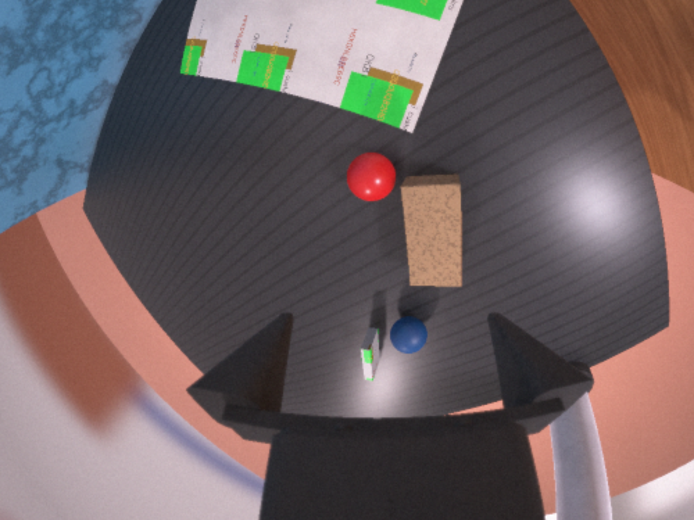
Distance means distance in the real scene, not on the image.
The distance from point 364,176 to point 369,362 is 218 millimetres.
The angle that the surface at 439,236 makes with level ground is 0°.
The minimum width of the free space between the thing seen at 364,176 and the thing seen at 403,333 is 137 millimetres.
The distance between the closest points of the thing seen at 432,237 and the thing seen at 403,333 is 57 millimetres.
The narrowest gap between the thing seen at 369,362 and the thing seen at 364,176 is 170 millimetres.
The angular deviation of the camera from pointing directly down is 35°.
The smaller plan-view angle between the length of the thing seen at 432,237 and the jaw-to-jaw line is 81°.
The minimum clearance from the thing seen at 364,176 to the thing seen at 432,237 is 7 millimetres.
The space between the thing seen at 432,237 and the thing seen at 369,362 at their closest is 103 millimetres.
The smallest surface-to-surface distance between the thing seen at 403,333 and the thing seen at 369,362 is 23 millimetres.
